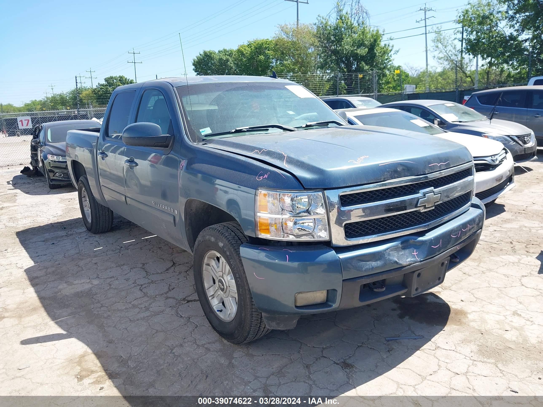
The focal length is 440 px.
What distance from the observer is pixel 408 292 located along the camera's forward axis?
112 inches

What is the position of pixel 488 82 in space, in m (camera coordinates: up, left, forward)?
(8.90, -15.90, 31.98)

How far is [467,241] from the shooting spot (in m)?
3.24

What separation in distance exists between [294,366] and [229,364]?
1.49ft

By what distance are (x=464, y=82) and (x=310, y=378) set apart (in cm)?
5167

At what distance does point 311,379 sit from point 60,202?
8084mm

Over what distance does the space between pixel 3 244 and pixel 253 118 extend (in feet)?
15.3

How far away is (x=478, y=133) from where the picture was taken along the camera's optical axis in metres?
8.25

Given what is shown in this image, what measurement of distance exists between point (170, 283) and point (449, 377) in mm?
2807

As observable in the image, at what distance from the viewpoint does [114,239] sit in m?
6.18

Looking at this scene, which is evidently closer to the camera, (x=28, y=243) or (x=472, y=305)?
(x=472, y=305)

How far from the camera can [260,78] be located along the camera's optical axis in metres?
4.42

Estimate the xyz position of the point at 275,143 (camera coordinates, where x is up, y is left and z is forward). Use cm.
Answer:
(44, -3, 322)

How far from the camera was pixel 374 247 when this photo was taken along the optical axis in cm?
269

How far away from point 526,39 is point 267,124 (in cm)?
2882

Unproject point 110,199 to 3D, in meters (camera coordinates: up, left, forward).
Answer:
(0.05, 1.93, 5.24)

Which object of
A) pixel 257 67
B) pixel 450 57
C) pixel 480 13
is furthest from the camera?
pixel 257 67

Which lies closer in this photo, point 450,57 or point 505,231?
point 505,231

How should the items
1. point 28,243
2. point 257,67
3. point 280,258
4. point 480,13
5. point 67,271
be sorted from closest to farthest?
point 280,258
point 67,271
point 28,243
point 480,13
point 257,67

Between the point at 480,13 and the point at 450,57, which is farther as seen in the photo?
the point at 450,57

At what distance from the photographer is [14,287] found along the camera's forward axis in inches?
184

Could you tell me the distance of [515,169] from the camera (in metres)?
9.61

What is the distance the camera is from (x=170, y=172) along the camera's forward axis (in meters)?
3.64
